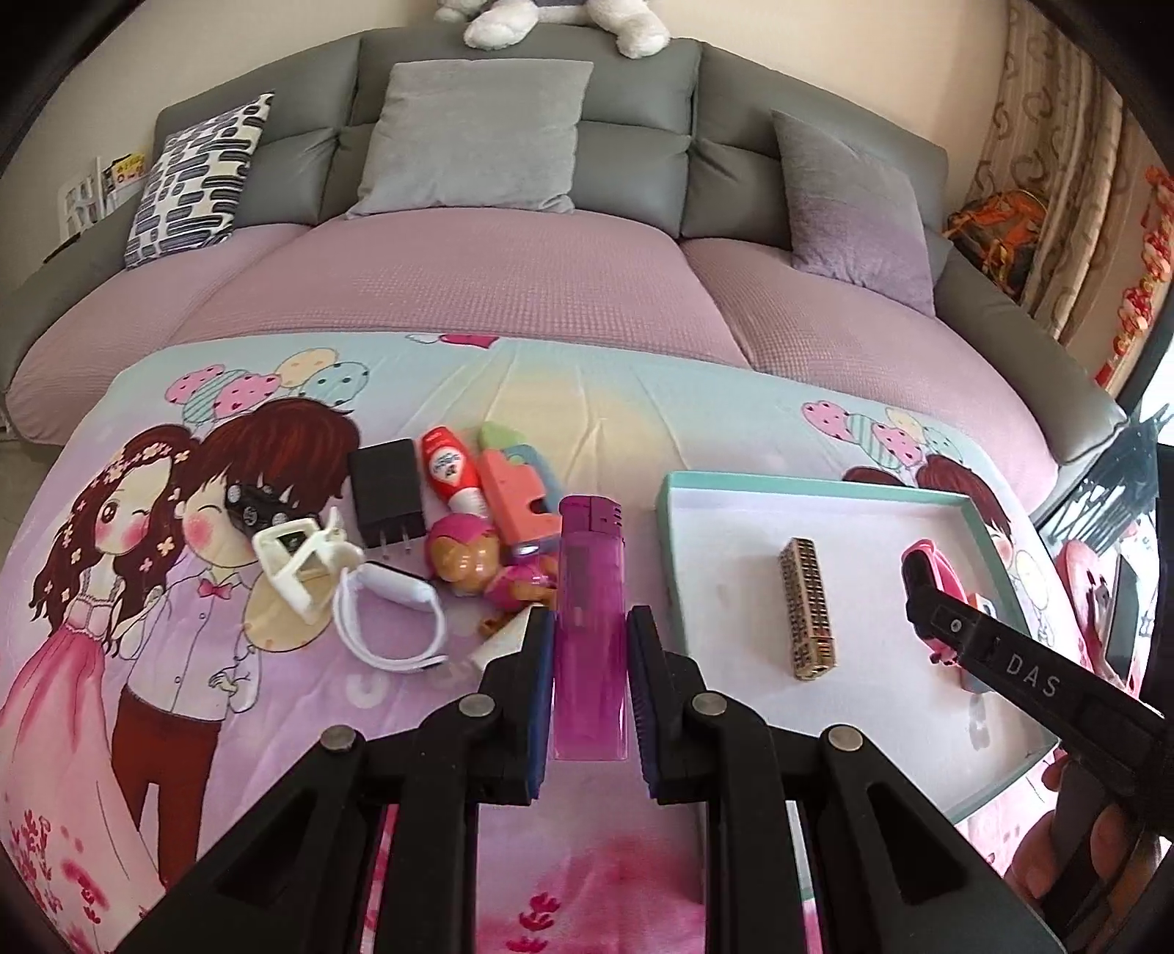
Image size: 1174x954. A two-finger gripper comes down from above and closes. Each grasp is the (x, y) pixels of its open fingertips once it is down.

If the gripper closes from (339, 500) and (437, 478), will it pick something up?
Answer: Yes

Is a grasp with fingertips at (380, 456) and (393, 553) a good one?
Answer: Yes

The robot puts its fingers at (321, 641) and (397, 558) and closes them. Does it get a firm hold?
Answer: Yes

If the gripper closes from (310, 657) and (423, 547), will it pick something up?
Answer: No

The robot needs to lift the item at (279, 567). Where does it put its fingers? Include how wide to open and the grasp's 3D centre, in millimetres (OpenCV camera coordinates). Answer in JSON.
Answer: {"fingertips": [[318, 646], [400, 554]], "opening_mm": 63, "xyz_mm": [-108, 45, 194]}

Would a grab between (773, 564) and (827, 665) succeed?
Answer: No

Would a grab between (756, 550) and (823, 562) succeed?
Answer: Yes

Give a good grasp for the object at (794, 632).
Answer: [[749, 589], [847, 635]]

